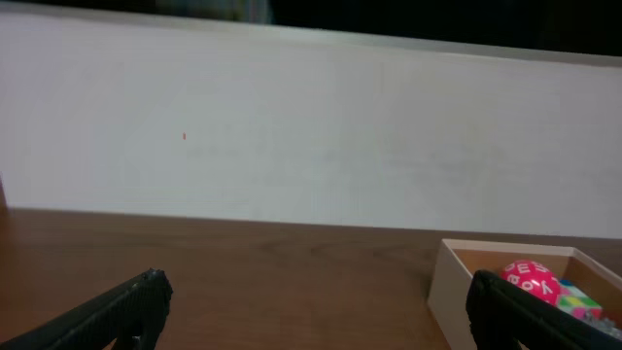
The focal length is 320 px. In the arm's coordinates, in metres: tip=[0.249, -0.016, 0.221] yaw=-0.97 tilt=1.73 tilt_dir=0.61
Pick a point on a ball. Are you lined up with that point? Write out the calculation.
Ball: pixel (526, 273)
Where the gripper would land if it went straight down: below the picture
Offset right in the picture ≈ 0.262 m
Offset up in the picture ≈ 0.232 m
Picture right, in the arm's axes = (cos(yaw), sin(yaw)) = (cos(-0.97), sin(-0.97)) = (0.565, -0.825)
Picture up, in the arm's axes = (-sin(yaw), cos(yaw)) = (0.825, 0.565)
Move = offset right · picture right + offset up · picture up = 0.262 · (0.565, -0.825) + 0.232 · (0.825, 0.565) = (0.339, -0.085) m
Goal = tip + move = (0.249, -0.016) + (0.339, -0.085) = (0.588, -0.101) m
Distance to move = √(0.339² + (-0.085)²) = 0.349 m
Lined up (within 0.02 m)? 0.349 ≥ 0.02, so no
